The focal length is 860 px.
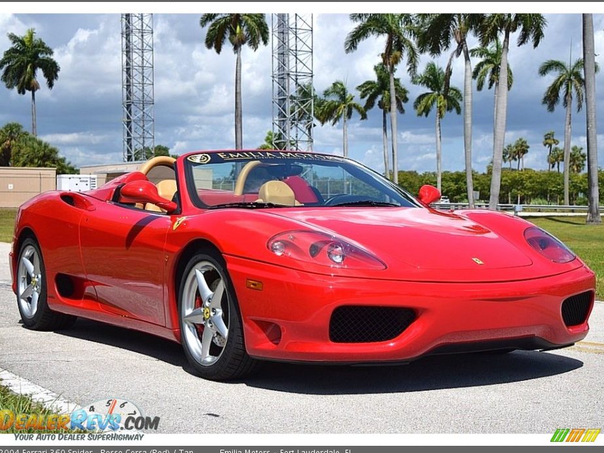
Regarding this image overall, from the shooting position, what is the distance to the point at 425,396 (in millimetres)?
4291

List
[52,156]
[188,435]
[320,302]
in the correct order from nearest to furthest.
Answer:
[188,435]
[320,302]
[52,156]

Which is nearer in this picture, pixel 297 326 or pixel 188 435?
pixel 188 435

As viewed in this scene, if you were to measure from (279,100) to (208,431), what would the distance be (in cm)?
4871

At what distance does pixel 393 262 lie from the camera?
4.30m

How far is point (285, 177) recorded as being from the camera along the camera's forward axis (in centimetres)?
563

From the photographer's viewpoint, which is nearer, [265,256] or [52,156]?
[265,256]

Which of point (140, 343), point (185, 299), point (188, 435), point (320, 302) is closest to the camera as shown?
point (188, 435)

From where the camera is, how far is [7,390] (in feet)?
13.7

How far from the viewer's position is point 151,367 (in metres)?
5.14

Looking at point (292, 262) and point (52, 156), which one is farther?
point (52, 156)

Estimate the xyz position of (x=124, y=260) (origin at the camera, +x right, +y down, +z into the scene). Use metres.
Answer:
(-1.14, 0.22, 5.48)

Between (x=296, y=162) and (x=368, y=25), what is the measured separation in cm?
4324

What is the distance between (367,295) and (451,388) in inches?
31.0

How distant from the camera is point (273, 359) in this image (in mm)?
4307

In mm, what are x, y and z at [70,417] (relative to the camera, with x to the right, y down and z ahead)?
(-982, 810, 3639)

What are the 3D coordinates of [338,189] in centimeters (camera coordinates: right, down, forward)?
(24, -25, 571)

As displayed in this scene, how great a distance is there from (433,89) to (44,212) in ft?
198

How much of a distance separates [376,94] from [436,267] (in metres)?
65.8

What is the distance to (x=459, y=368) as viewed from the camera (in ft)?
16.6

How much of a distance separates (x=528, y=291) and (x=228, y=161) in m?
2.25

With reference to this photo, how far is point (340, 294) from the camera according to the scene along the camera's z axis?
410 centimetres

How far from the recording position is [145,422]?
146 inches
